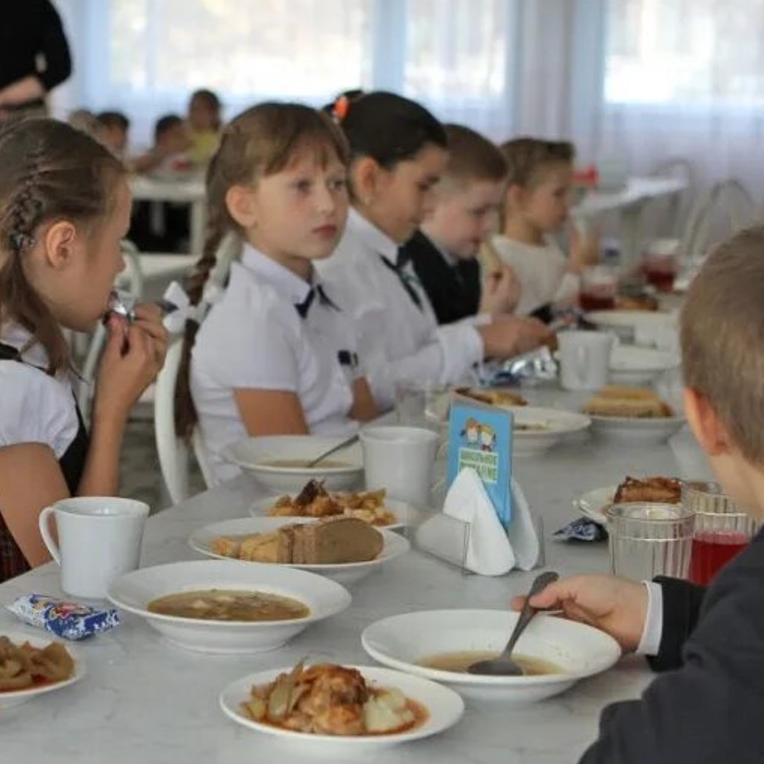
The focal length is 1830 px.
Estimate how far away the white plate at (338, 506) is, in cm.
200.8
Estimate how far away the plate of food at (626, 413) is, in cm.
262.1
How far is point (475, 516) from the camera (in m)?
1.829
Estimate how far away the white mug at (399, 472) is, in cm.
210.7
